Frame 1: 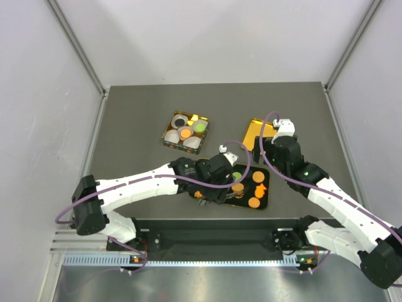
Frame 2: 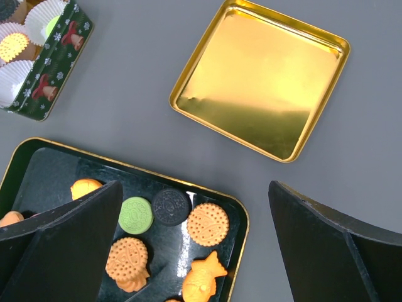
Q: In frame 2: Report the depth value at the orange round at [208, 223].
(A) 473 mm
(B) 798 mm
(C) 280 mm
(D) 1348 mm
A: C
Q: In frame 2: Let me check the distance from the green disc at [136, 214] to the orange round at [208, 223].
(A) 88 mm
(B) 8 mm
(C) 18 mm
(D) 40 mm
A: A
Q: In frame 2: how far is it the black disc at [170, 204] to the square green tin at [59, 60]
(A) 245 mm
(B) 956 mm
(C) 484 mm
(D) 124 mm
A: A
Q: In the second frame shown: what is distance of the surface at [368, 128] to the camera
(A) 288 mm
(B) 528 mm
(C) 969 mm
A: A
